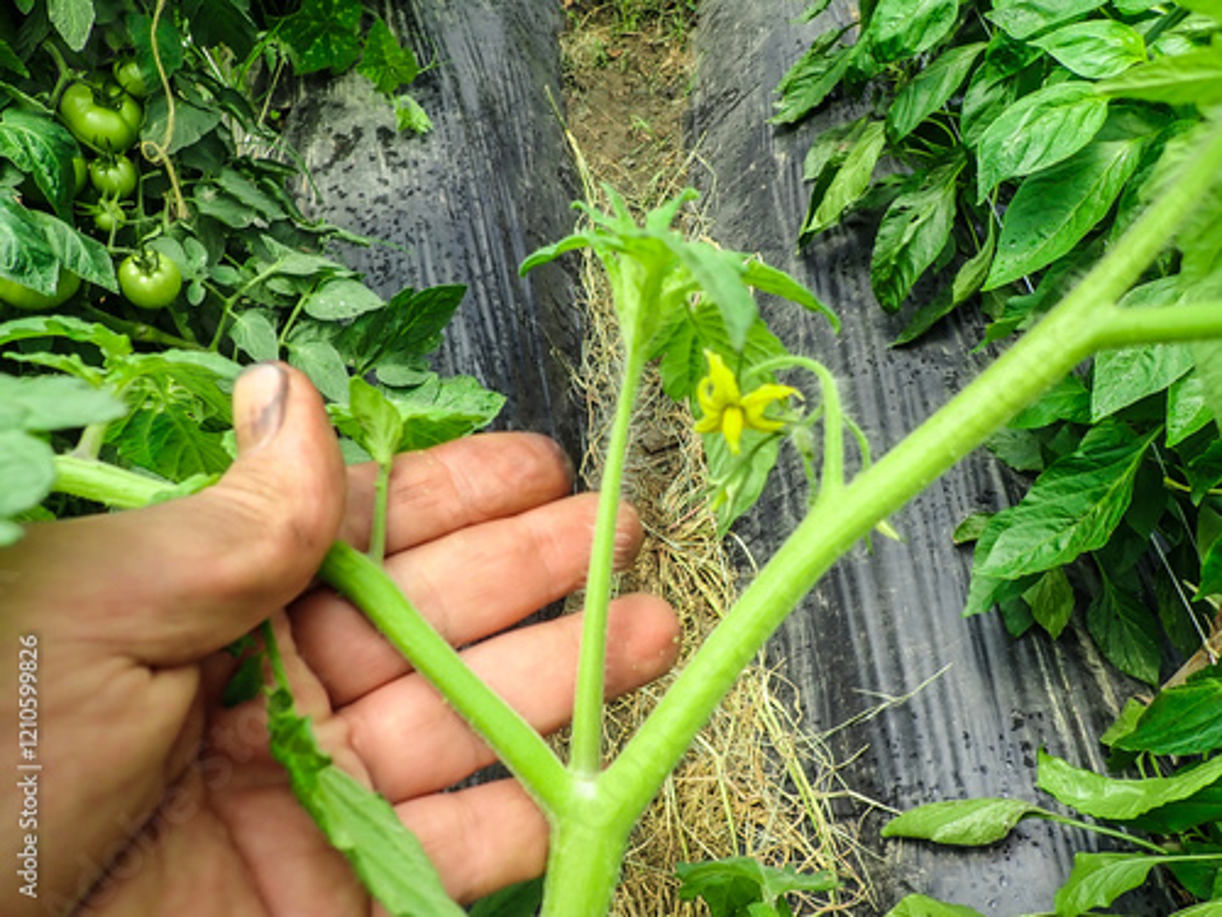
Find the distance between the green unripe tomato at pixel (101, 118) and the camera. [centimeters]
roughly 72.5 centimeters
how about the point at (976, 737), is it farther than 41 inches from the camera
no
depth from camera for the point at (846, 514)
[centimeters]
roughly 47.3 centimeters
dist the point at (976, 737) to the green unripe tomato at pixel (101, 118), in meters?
roughly 0.650 meters
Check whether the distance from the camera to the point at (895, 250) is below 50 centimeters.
no
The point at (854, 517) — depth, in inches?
roughly 18.6 inches
